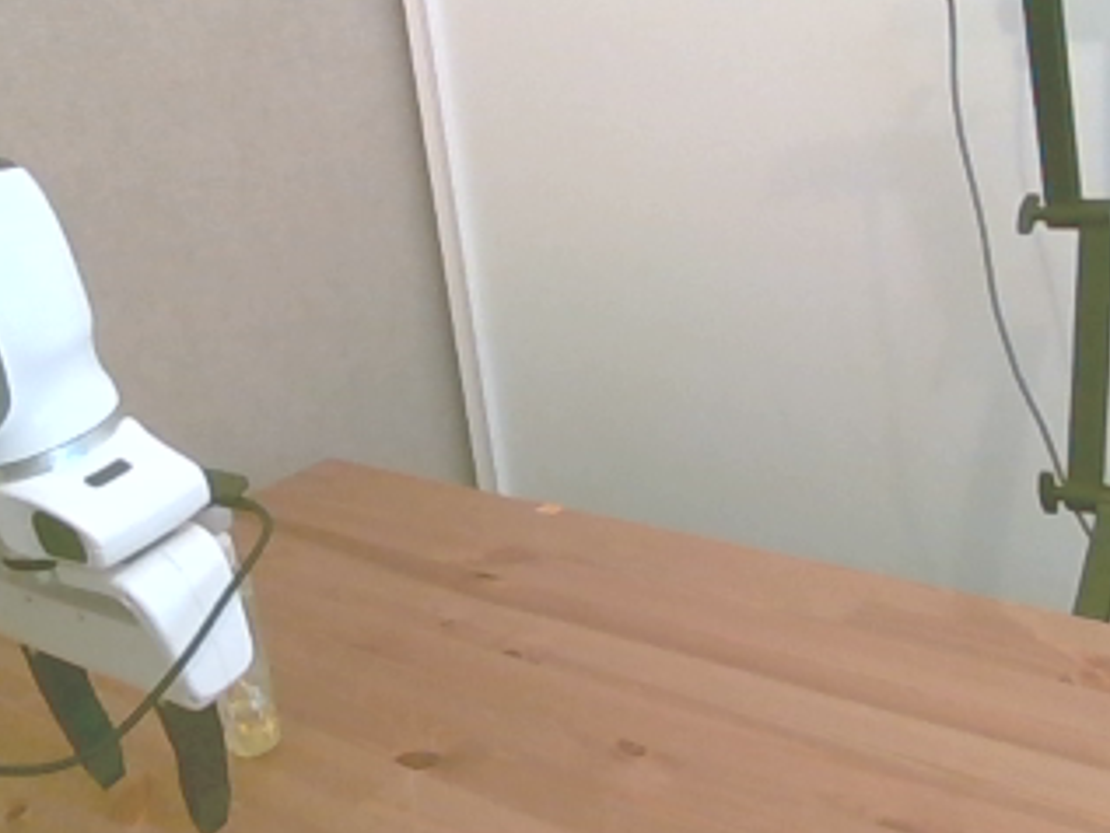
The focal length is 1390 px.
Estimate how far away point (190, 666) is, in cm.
61.0
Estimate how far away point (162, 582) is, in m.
0.605
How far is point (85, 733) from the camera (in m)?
0.731
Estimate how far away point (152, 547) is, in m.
0.615
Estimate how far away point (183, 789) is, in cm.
67.6
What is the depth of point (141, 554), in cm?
61.1
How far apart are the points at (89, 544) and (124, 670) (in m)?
0.088
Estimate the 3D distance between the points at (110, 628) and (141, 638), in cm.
2.4
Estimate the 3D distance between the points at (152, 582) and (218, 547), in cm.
3.6
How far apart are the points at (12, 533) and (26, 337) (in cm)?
9.0
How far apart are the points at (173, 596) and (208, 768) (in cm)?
12.1
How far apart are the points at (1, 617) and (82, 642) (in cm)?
7.4
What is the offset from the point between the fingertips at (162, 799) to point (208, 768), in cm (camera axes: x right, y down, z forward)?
3.4, -3.1, -4.5
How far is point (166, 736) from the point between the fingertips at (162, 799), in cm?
7.7
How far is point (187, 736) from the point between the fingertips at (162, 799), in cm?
8.5
